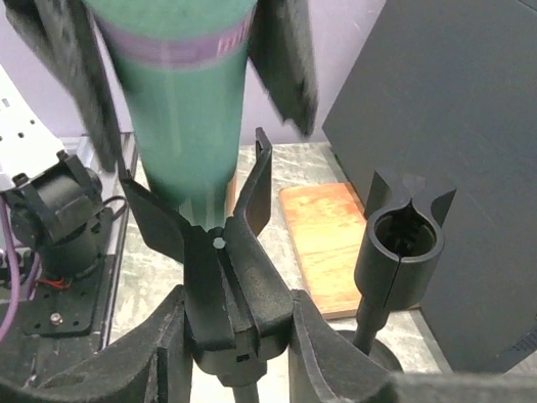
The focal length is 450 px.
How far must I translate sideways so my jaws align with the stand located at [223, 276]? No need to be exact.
6 mm left.

